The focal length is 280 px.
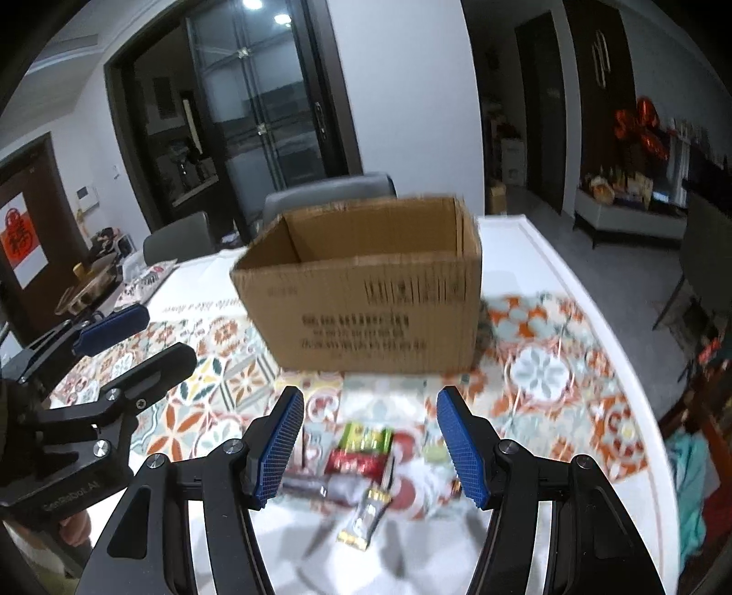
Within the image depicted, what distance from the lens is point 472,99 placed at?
941mm

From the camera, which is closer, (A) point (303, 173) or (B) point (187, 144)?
(A) point (303, 173)

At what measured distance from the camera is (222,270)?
0.629 m

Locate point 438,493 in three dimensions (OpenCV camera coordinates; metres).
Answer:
(0.059, 0.155, 0.206)

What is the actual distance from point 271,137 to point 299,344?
1.434m

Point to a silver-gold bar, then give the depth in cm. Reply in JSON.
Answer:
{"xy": [368, 517], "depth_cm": 19.1}

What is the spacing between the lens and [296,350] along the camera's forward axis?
30.7 centimetres

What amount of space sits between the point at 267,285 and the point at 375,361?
5.34 inches

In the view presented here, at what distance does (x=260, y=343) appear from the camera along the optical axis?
39.7 cm

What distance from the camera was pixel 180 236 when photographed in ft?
2.645

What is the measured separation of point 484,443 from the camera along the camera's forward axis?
77 millimetres

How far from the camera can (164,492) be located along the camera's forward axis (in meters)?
0.048

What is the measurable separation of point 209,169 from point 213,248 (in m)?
2.766

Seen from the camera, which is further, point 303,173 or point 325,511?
point 303,173

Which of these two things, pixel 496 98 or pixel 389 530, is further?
pixel 496 98

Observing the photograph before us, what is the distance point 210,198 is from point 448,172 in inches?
81.46

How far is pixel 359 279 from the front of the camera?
0.225 m

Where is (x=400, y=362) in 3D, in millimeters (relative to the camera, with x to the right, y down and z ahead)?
(32, 49, 292)
